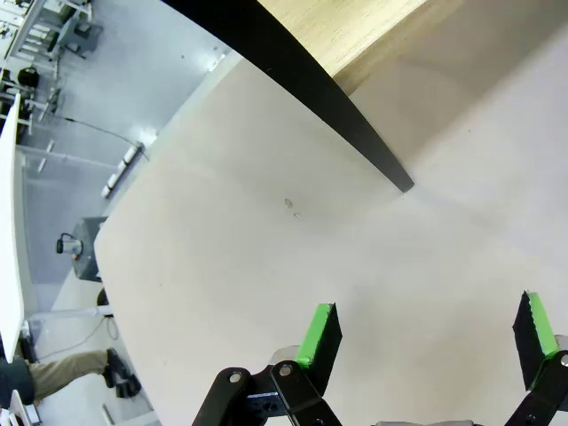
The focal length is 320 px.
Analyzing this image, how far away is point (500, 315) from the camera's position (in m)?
0.209

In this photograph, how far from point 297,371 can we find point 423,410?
0.641ft

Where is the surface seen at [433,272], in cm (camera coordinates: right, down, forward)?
(11.2, 4.1, 22.1)

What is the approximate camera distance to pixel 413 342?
21.7cm

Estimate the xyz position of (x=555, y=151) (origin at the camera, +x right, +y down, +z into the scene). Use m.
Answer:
(0.246, -0.060, 0.213)

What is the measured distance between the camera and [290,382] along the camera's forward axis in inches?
3.32

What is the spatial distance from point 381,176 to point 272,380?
181mm

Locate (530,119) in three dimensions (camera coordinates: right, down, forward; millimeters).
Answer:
(221, -88, 218)

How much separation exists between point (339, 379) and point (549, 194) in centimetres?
23.7

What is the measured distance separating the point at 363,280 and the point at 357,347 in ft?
0.167

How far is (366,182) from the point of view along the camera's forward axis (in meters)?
0.233

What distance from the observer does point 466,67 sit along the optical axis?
0.230 metres

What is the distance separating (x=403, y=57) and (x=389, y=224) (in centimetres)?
14.3

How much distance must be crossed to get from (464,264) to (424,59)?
17.3cm

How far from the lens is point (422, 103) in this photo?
23.3cm

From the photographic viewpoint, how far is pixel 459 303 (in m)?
0.215

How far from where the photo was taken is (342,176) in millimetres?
236

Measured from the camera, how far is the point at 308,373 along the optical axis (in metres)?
0.096
